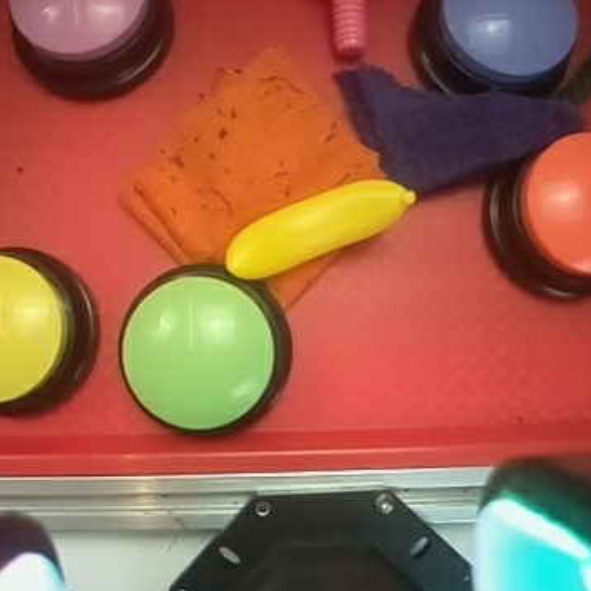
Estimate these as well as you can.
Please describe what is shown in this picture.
The picture shows a red surface with several round coloured buttons on black bases, an orange cloth, a dark purple cloth, a yellow toy banana and part of a pink ridged object, with parts of a gripper visible along the lower edge.
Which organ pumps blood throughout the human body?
The heart
The yellow toy at (317, 229) is how far from the camera? Reply in plain English.
In camera coordinates, the yellow toy at (317, 229) has a depth of 24.8 centimeters.
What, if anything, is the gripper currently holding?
Nothing
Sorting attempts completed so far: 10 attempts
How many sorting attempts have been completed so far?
10 attempts
How much length does the yellow toy at (317, 229) have? Reply in plain English.
The longest side of the yellow toy at (317, 229) is approximately 8.9 centimeters.
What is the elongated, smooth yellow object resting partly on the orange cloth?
It appears to be a toy banana.
What's the yellow toy at (317, 229)'s width? Reply in plain English.
The estimated width of the yellow toy at (317, 229) is 2.7 centimeters.
